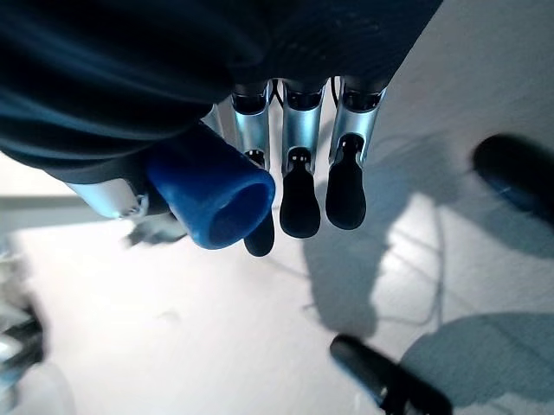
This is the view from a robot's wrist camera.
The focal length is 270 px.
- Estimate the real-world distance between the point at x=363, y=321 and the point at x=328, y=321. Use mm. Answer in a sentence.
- The point at x=363, y=321 and the point at x=328, y=321 are 62 mm apart.
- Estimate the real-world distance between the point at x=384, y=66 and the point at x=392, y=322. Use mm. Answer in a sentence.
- The point at x=384, y=66 and the point at x=392, y=322 are 481 mm apart.
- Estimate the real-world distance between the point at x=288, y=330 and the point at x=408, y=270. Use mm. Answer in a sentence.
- The point at x=288, y=330 and the point at x=408, y=270 are 257 mm apart.
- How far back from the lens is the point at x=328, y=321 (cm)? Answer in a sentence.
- The z-distance from the camera to the point at x=328, y=321 is 52 cm.
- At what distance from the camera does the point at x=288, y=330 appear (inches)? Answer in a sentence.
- The estimated depth of the point at x=288, y=330 from the camera is 22 in.
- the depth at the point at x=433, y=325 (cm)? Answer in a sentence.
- Along the camera's viewing axis, the point at x=433, y=325 is 44 cm out.
